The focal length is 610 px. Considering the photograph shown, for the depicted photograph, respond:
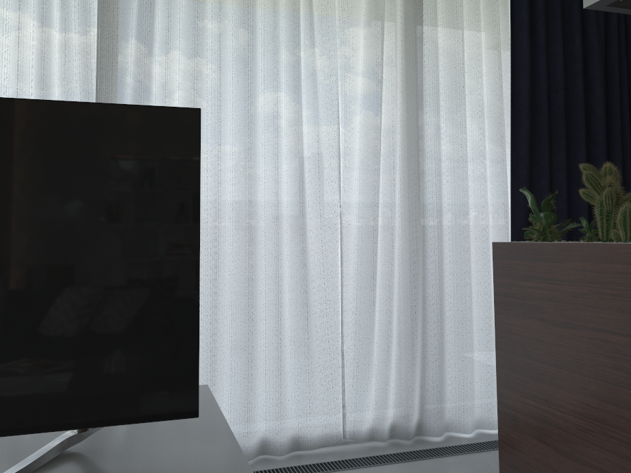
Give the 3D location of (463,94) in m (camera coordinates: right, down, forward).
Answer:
(0.76, -0.73, 3.04)

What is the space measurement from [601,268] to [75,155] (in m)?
1.46

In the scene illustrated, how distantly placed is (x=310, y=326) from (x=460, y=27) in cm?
170

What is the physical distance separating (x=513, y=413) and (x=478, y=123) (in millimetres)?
1532

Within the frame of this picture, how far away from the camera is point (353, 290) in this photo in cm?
295

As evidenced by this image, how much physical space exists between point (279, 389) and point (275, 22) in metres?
1.69

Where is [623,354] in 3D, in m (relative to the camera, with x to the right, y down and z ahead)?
(0.86, 0.33, 1.70)

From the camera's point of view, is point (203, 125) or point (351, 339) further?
point (351, 339)

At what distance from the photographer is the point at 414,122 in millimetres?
2983

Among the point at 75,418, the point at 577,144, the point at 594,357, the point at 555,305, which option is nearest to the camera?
the point at 75,418

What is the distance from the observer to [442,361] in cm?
304

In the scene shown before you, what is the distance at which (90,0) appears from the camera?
8.48 feet

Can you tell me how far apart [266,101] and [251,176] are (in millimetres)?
385

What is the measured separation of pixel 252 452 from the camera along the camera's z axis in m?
2.76

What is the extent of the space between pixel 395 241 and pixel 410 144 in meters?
0.49

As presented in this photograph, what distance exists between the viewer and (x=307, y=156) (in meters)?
2.88

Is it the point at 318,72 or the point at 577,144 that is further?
the point at 577,144

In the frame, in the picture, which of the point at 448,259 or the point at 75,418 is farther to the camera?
the point at 448,259

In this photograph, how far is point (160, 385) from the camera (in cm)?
137

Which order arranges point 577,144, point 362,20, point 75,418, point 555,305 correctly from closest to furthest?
point 75,418 < point 555,305 < point 362,20 < point 577,144

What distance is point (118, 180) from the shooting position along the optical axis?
1344mm

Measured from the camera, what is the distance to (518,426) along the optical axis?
218 centimetres

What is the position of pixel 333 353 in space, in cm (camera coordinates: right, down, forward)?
(9, 55, 289)
